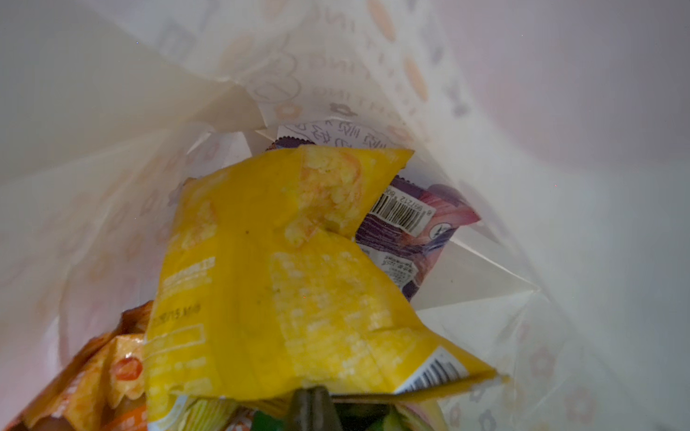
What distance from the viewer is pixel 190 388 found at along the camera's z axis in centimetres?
8.7

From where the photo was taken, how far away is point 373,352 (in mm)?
87

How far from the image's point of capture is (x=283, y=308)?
0.297ft

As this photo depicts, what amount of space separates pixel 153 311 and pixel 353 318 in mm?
69

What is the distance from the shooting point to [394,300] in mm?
99

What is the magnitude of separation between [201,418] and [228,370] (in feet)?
0.07

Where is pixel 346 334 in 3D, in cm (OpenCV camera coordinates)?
(0.0, 3.1, 8.9)

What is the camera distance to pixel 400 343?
8.8cm

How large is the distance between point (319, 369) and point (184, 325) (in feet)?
0.15

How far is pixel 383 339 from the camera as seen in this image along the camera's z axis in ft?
0.29

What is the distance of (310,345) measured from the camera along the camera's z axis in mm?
87

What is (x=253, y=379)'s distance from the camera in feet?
0.28

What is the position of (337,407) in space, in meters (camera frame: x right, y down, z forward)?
(-0.003, 0.051, 0.089)

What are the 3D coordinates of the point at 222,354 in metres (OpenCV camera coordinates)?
(-0.036, 0.038, 0.087)

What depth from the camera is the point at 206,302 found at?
3.71 inches
